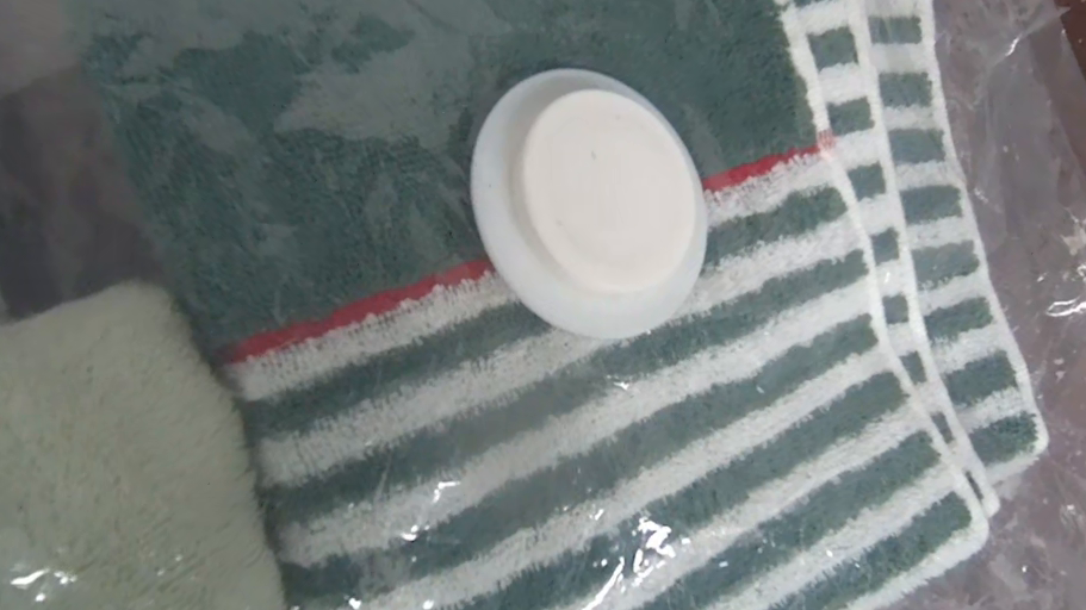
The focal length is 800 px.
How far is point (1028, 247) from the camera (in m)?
0.252
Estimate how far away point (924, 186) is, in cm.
21.1
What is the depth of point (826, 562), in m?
0.176
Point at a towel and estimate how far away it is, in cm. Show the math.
Position in the image: (565, 524)
Endpoints: (208, 350), (820, 135)
Size in pixels = √((820 - 208)² + (350 - 135)²) = 649 px
Physical size ≈ 13.6 cm
Depth = focal length × physical size / size in pixels = 800 × 13.6 / 649 = 16.8 cm
